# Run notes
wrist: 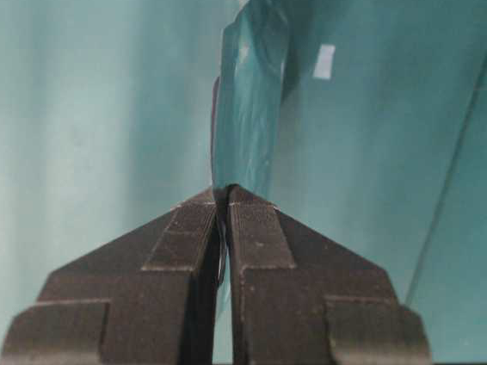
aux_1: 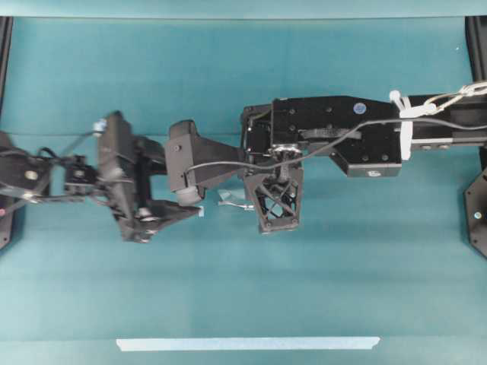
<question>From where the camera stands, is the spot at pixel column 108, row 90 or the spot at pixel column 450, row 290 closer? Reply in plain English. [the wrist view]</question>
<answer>The spot at pixel column 108, row 90 is nearer.</answer>
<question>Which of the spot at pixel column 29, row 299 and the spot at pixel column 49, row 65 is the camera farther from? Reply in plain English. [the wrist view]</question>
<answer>The more distant is the spot at pixel column 29, row 299.</answer>
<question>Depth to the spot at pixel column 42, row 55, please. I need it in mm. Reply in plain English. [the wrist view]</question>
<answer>About 295 millimeters.</answer>
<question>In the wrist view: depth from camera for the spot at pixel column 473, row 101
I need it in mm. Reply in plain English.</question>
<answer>That's 313 millimeters.</answer>
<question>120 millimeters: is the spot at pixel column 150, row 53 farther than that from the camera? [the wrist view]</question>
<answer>yep</answer>
